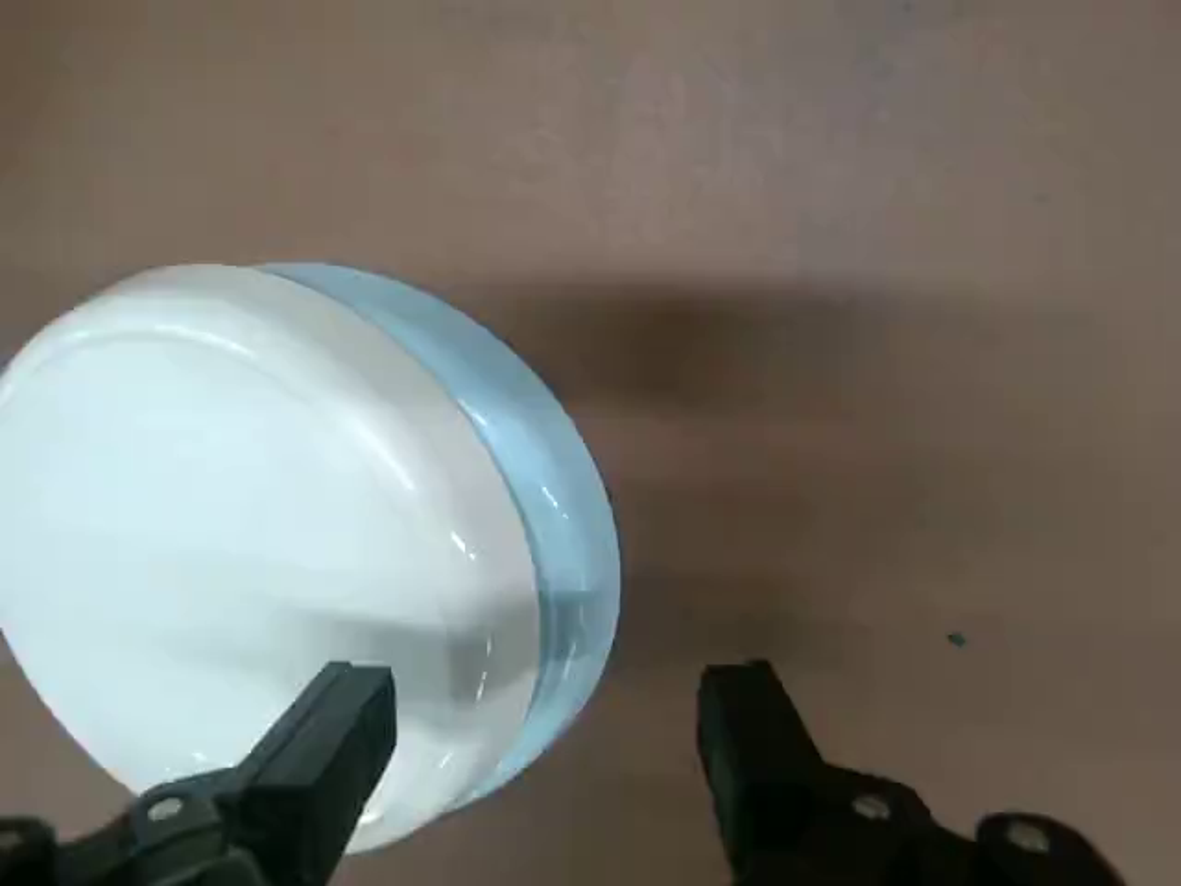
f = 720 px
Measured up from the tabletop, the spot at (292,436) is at 4.8 cm.
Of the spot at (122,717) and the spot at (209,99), the spot at (209,99) is lower.
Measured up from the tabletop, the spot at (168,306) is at 4.5 cm.
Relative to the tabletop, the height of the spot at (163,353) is 4.7 cm.
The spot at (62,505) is 4.6 cm above the tabletop.
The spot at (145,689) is 4.7 cm above the tabletop.
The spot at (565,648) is 2.4 cm above the tabletop.
